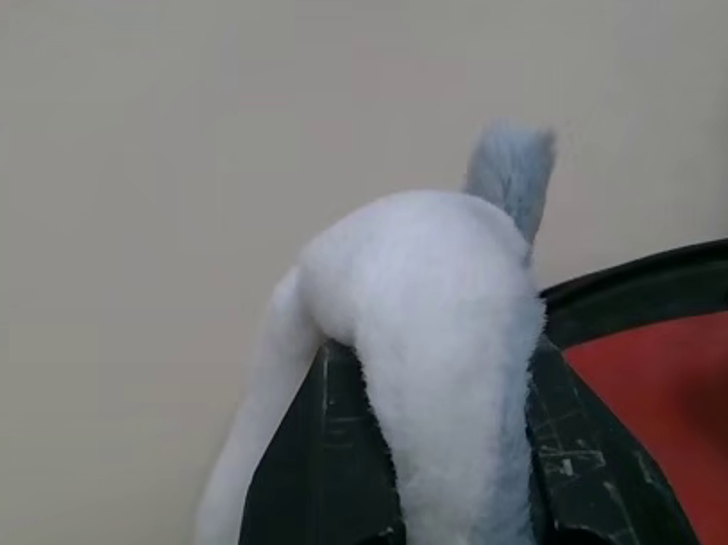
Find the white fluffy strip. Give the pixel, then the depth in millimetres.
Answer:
<424, 351>, 70mm
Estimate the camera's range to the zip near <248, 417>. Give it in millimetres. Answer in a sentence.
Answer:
I can't see the zip here.
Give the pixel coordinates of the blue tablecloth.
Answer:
I can't tell, because I don't see any blue tablecloth.
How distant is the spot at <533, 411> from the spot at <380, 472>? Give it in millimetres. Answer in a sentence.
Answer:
distance from the spot at <380, 472> to the spot at <533, 411> is roughly 17mm
